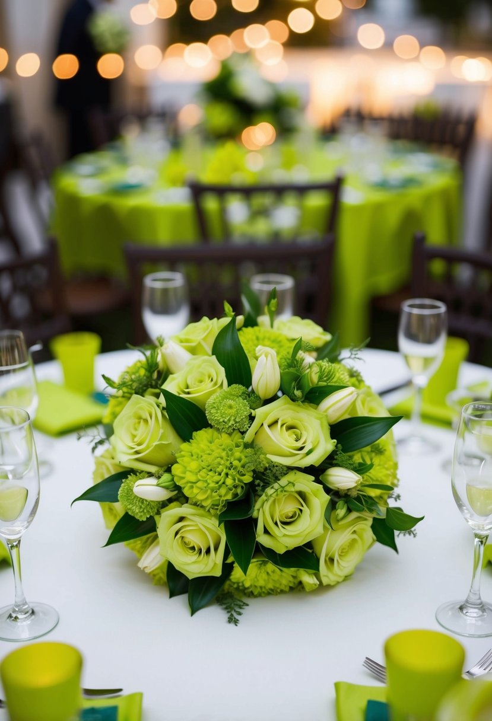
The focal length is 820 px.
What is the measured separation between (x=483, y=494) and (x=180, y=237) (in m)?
2.47

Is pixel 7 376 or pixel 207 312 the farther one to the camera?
pixel 207 312

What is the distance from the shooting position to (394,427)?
56.2 inches

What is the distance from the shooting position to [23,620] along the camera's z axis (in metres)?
0.90

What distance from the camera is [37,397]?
4.02ft

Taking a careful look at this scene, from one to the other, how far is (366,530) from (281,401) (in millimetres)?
182

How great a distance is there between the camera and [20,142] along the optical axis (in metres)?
4.12

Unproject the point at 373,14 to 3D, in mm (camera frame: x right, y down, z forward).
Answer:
(1113, -3019, 7168)

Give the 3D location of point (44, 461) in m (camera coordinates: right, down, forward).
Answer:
(-0.32, 0.16, 1.30)

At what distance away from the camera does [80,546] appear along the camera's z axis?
1.05 meters

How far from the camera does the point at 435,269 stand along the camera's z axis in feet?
11.1

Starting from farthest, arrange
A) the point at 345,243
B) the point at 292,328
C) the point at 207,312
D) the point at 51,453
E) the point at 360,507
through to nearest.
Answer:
the point at 345,243 > the point at 207,312 > the point at 51,453 > the point at 292,328 > the point at 360,507

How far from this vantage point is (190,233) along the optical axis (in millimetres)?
3166

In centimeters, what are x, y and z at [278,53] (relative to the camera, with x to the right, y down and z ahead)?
(29, -278, 745)

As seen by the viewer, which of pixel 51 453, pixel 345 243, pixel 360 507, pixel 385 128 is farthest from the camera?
pixel 385 128

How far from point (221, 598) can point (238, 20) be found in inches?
289

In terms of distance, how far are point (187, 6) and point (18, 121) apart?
5.99 feet

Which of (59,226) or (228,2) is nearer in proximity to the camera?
(59,226)

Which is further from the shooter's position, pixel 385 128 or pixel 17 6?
pixel 17 6

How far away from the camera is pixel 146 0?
7195 mm

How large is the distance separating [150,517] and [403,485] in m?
0.43

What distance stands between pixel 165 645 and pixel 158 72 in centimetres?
728

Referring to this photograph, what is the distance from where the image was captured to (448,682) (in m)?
0.61
